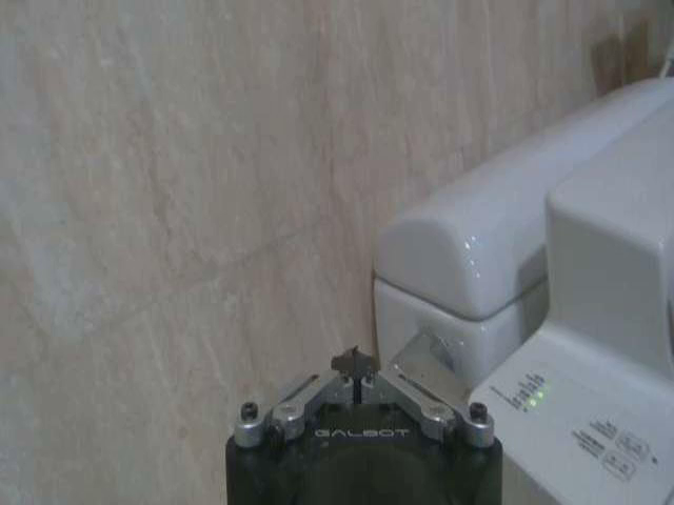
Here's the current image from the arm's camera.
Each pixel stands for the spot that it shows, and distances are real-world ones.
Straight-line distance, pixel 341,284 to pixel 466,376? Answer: about 6.3 inches
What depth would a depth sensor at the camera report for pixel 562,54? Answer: about 20.6 inches
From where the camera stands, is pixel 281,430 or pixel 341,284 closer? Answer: pixel 281,430
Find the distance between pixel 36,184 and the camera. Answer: about 9.2 inches
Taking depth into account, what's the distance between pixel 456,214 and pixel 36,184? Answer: about 12.8 inches
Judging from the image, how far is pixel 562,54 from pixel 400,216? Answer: about 15.0 inches
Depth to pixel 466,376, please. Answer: about 12.1 inches
